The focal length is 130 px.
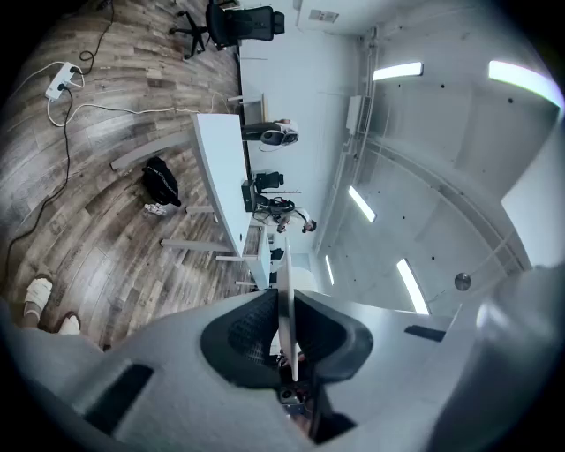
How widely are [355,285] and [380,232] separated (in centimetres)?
236.0

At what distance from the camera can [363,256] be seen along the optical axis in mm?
3981

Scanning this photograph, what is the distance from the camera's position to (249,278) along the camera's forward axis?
360.1cm

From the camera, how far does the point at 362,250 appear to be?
4.043 meters

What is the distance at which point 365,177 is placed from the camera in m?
3.569

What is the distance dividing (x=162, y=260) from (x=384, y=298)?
4561 millimetres

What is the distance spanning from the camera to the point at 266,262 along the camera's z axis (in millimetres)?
2372

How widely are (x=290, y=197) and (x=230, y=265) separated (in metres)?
3.158

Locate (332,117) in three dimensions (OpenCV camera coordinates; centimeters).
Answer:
(138.3, -294.9, 299.4)

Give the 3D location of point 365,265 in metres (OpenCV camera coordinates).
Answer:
(2.704, 1.342, 3.811)

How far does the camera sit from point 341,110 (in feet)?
9.295

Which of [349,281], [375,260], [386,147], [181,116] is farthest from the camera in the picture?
[349,281]

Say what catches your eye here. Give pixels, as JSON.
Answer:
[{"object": "plate", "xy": [286, 273]}]

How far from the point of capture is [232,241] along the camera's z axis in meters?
0.838

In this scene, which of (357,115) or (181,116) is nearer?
(181,116)

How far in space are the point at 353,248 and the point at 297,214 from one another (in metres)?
3.686

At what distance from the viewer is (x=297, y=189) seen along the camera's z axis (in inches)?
180.03

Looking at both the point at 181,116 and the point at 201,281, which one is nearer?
the point at 181,116
